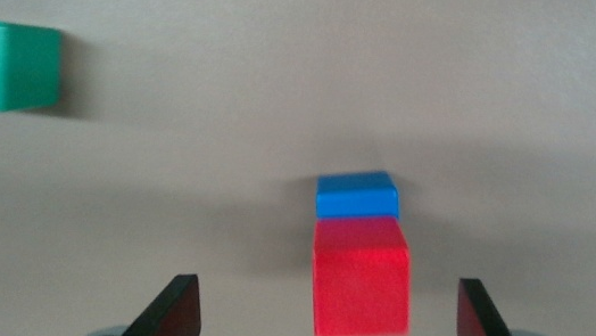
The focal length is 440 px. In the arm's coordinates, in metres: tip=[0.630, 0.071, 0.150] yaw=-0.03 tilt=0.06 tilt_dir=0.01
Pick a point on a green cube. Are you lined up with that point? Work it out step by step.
Green cube: pixel (26, 49)
Where the gripper would land: (332, 209)
Error right in the image ≈ -0.175 m
Error up in the image ≈ 0.097 m
Image right, in the arm's axes = (cos(yaw), sin(yaw)) = (cos(-0.03), sin(-0.03)) = (1.000, -0.030)
Image up, in the arm's axes = (-sin(yaw), cos(yaw)) = (0.030, 1.000)
Move = error right × image right + error up × image up = -0.175 × (1.000, -0.030) + 0.097 × (0.030, 1.000) = (-0.172, 0.102) m
Goal = tip + move = (0.630, 0.071) + (-0.172, 0.102) = (0.458, 0.173) m
Distance to move = √((-0.172)² + 0.102²) = 0.200 m
Lined up (within 0.02 m)? 0.200 ≥ 0.02, so no
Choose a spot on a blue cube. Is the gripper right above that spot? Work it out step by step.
Blue cube: pixel (361, 194)
Where the gripper would land: (332, 209)
Error right in the image ≈ 0.018 m
Error up in the image ≈ 0.010 m
Image right, in the arm's axes = (cos(yaw), sin(yaw)) = (cos(-0.03), sin(-0.03)) = (1.000, -0.030)
Image up, in the arm's axes = (-sin(yaw), cos(yaw)) = (0.030, 1.000)
Move = error right × image right + error up × image up = 0.018 × (1.000, -0.030) + 0.010 × (0.030, 1.000) = (0.018, 0.009) m
Goal = tip + move = (0.630, 0.071) + (0.018, 0.009) = (0.648, 0.080) m
Distance to move = √(0.018² + 0.009²) = 0.02012 m
Lined up (within 0.02 m)? 0.02012 ≥ 0.02, so no
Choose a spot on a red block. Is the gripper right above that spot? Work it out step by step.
Red block: pixel (361, 252)
Where the gripper would land: (332, 209)
Error right in the image ≈ 0.014 m
Error up in the image ≈ -0.007 m
Image right, in the arm's axes = (cos(yaw), sin(yaw)) = (cos(-0.03), sin(-0.03)) = (1.000, -0.030)
Image up, in the arm's axes = (-sin(yaw), cos(yaw)) = (0.030, 1.000)
Move = error right × image right + error up × image up = 0.014 × (1.000, -0.030) + (-0.007) × (0.030, 1.000) = (0.014, -0.007) m
Goal = tip + move = (0.630, 0.071) + (0.014, -0.007) = (0.644, 0.064) m
Distance to move = √(0.014² + (-0.007)²) = 0.016 m
Lined up (within 0.02 m)? 0.016 < 0.02, so yes
